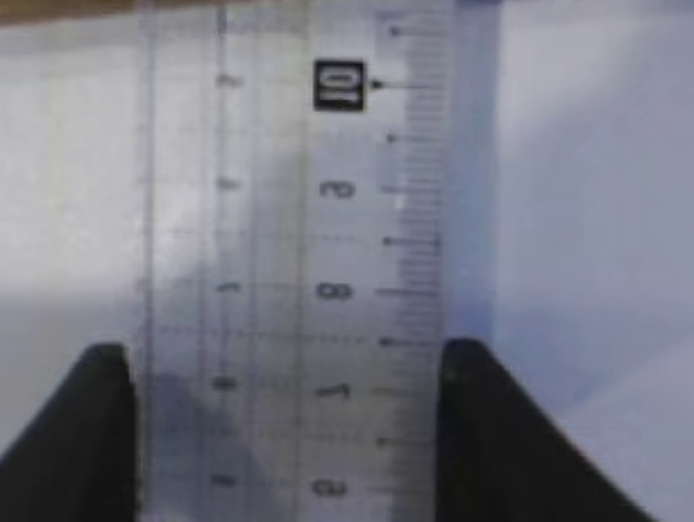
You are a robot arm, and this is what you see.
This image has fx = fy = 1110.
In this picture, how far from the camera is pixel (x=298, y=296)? Approximately 4.5 in
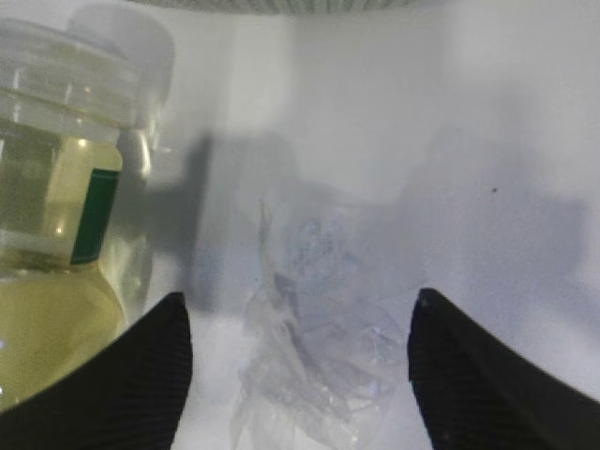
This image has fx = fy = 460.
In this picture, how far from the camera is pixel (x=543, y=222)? Approximately 6.0 in
